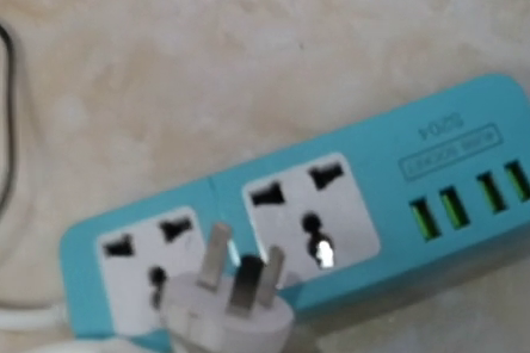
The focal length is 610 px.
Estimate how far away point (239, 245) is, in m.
0.179
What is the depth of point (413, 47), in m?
0.228
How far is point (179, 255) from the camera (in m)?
0.182
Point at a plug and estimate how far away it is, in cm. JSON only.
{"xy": [229, 324], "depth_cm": 13.8}
